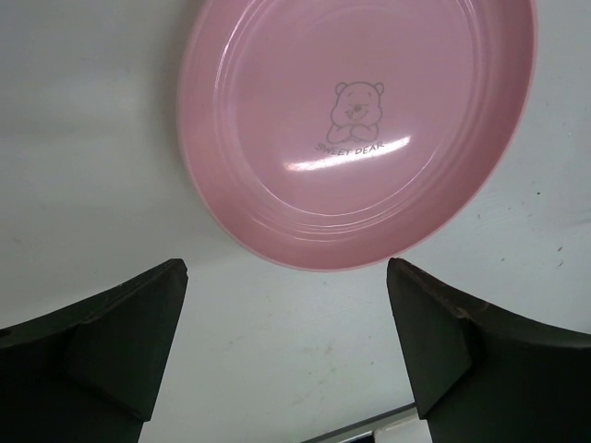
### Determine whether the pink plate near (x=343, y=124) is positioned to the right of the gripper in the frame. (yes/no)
yes

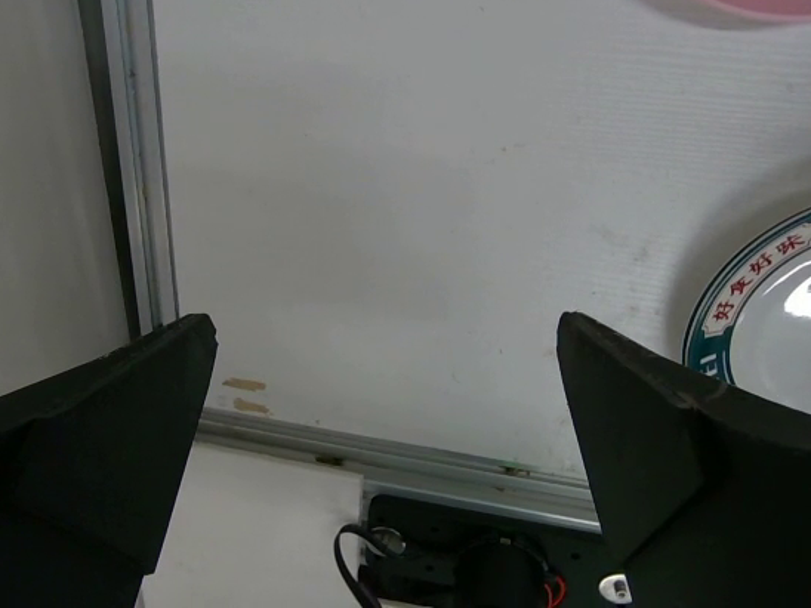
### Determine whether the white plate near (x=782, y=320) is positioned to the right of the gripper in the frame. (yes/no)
yes

